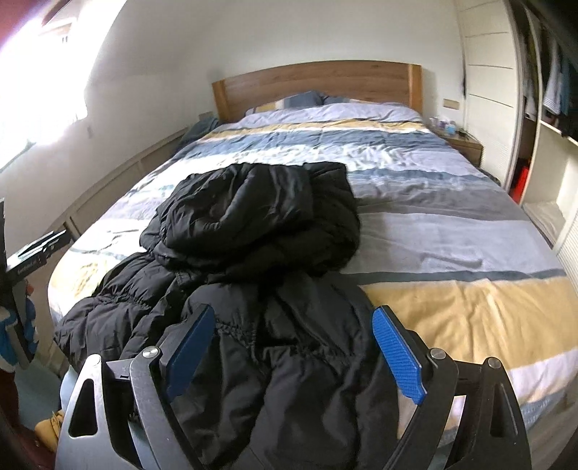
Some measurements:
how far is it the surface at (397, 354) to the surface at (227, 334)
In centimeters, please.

About 21.9 centimeters.

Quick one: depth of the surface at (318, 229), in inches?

That's 13.3 inches.

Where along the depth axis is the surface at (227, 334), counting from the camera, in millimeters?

Close to 247 millimeters.

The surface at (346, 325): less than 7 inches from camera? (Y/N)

N

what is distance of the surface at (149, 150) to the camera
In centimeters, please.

About 152.7 centimeters from the camera.

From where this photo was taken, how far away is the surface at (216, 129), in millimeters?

1588 millimeters, roughly.

